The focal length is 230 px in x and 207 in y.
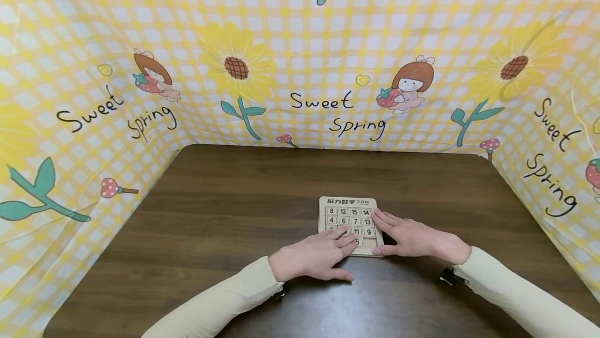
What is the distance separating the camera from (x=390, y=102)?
23.22 inches

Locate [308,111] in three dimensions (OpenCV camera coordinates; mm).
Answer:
(-4, -171, 609)

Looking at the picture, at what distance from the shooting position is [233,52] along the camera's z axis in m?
0.491

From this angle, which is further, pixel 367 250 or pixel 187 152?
pixel 187 152

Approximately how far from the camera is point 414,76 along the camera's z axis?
531 millimetres

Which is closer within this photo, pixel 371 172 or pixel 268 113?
pixel 268 113

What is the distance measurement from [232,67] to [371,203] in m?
0.494

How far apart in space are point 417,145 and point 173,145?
0.786 m

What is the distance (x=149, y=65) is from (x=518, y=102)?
92.3 cm

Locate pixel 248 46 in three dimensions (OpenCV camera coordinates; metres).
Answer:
(-0.127, -0.282, 0.476)

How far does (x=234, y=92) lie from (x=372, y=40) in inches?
14.01

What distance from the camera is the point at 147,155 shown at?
63.8 centimetres

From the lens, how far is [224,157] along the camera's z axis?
0.727 metres

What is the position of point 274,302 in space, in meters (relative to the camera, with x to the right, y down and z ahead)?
(-0.065, 0.278, 0.431)

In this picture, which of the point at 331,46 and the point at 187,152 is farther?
the point at 187,152

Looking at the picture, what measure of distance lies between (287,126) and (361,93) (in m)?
0.226

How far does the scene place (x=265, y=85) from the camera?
551 millimetres

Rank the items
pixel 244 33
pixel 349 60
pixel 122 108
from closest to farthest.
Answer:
pixel 244 33, pixel 349 60, pixel 122 108

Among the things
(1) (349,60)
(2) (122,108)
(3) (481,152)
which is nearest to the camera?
(1) (349,60)

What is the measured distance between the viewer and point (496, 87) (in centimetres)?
55.2

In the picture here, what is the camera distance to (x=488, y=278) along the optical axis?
36.4 cm

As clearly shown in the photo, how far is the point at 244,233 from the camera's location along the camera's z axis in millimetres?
534

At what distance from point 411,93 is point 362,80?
0.137 m
